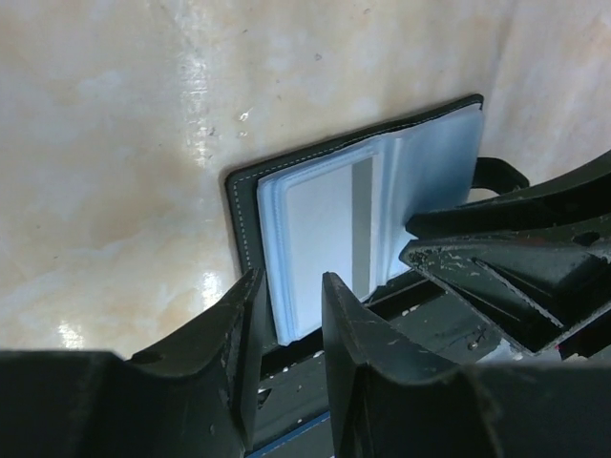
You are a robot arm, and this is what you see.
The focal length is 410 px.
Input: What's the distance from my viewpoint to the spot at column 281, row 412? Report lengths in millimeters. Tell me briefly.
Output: Roughly 259 millimetres.
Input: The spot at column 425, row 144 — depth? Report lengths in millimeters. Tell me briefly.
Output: About 213 millimetres.
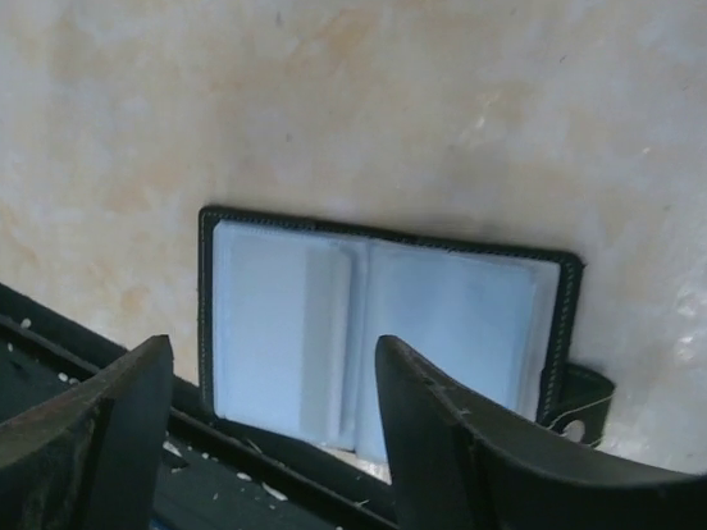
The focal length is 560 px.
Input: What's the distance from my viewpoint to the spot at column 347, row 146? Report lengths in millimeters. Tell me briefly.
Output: Roughly 220 millimetres.
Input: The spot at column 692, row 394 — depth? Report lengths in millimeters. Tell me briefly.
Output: About 202 millimetres.
